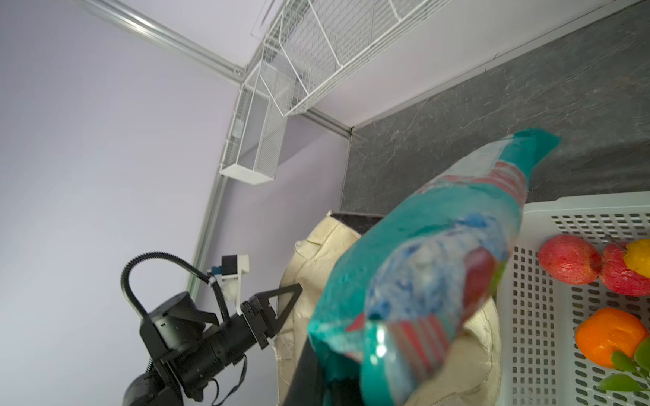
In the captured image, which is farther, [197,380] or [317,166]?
[317,166]

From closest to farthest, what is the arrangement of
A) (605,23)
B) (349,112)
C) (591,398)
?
1. (591,398)
2. (605,23)
3. (349,112)

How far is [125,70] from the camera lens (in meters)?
0.603

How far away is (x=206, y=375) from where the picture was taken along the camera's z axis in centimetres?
37.2

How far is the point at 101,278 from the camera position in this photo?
1.868 ft

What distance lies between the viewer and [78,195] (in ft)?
1.817

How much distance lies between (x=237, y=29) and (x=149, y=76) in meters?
0.255

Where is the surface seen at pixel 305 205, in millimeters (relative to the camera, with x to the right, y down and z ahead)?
(-64, 8, 855)

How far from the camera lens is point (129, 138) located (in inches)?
23.76

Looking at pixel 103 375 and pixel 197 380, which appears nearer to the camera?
pixel 197 380

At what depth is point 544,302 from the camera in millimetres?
333

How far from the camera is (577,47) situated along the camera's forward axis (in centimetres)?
39.8

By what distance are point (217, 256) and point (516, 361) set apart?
25.63 inches

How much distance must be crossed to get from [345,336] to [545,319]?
0.398 meters

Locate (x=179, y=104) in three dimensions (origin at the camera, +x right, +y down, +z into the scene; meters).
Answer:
(-0.387, -0.249, 0.661)

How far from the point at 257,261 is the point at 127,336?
33.0cm

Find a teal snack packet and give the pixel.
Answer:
[428, 274]

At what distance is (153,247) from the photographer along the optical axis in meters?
0.621
